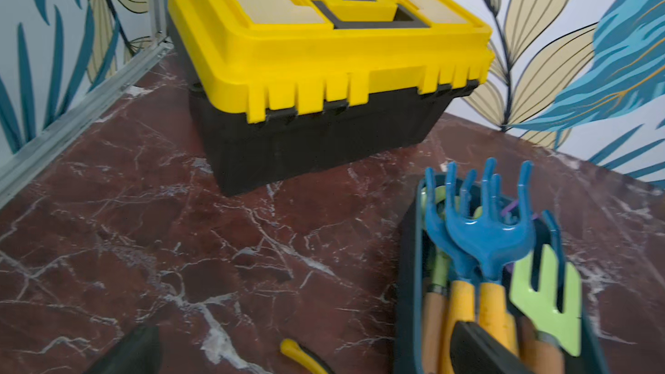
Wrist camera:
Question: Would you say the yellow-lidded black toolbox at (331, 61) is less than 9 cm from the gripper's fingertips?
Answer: No.

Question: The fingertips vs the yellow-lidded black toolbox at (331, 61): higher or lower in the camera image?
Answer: Lower.

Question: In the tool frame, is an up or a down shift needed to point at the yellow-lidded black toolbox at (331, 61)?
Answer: Up.

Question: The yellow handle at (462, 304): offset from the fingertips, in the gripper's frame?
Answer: Right: 13.1 cm, down: 12.6 cm, forward: 11.5 cm.

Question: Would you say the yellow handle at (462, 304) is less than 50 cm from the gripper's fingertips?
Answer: Yes.

